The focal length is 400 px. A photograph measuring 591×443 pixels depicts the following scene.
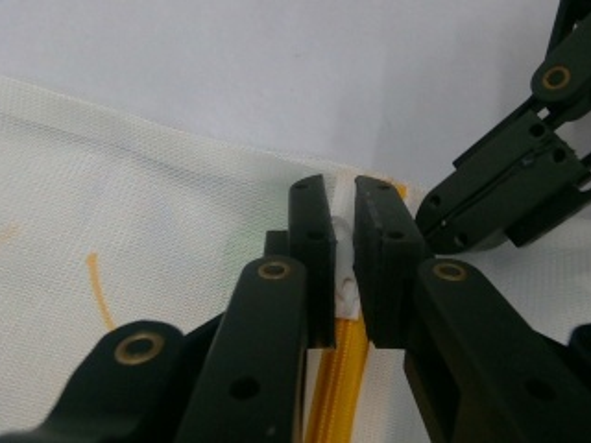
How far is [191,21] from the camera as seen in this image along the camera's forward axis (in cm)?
13.7

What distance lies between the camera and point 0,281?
0.103 meters

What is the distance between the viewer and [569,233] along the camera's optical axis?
0.360 ft

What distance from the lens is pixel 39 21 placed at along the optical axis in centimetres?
13.3

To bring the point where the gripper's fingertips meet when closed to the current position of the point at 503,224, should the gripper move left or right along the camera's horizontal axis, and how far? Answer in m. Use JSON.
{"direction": "right", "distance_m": 0.039}

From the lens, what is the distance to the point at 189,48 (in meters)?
0.133

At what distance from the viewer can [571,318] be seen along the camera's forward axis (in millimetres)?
106

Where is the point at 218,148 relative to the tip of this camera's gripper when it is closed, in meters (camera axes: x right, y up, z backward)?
(-0.032, 0.017, -0.013)

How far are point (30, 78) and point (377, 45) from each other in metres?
0.113

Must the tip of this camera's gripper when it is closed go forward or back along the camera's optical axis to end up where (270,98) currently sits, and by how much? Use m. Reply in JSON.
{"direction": "forward", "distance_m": 0.022}

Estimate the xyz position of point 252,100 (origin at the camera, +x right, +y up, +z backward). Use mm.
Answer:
(-14, 38, -128)

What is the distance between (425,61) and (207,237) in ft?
0.319

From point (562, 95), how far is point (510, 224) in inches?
1.17

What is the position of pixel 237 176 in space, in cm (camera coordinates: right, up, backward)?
(-1.7, 1.3, -11.7)

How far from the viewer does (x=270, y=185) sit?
0.117 metres

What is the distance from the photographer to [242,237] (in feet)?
0.363

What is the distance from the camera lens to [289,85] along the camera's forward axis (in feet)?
0.431

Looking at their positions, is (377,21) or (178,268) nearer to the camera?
(178,268)

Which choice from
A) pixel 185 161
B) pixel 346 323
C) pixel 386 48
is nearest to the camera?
pixel 346 323

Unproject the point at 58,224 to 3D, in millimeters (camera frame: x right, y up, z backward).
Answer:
(-63, -1, -108)

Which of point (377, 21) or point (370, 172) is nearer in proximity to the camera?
point (370, 172)

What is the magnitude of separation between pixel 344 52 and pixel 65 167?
95 millimetres

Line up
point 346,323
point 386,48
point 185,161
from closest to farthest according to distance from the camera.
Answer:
point 346,323, point 185,161, point 386,48

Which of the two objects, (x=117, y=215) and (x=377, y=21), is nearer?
(x=117, y=215)

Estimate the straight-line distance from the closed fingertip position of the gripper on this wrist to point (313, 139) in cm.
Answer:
2.8

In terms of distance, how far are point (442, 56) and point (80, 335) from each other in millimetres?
142
